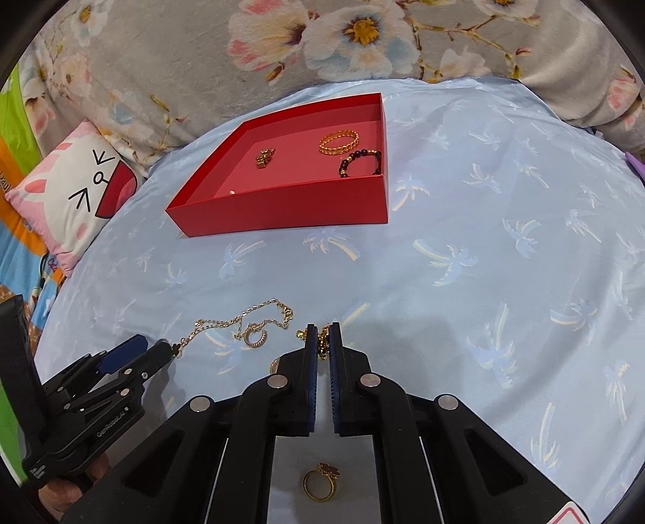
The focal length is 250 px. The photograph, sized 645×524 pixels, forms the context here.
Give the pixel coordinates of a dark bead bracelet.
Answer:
(359,162)

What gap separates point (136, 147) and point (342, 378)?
31.67 inches

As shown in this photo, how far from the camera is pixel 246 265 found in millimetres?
220

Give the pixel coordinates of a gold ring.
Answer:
[321,484]

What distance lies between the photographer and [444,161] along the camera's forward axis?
0.24 meters

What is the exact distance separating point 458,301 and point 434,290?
1.9cm

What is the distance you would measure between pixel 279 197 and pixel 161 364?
0.17 m

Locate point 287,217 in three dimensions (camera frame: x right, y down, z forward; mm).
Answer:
(-33, -49, 224)

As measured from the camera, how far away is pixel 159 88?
36.5 cm

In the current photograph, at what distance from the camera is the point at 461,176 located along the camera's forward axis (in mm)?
223

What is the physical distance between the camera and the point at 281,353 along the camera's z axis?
0.525 feet

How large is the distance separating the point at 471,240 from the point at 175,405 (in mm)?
270

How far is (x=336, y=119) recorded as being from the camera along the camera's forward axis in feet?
1.15

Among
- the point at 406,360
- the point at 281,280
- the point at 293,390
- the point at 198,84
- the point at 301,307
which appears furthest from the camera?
the point at 198,84

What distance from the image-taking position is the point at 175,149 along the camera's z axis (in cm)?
53.2

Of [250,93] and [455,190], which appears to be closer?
[455,190]

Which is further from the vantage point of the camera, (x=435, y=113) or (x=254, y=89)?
(x=254, y=89)

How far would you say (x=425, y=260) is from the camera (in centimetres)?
17.6

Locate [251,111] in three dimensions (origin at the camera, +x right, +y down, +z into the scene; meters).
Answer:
(-0.159, -0.350, 0.452)
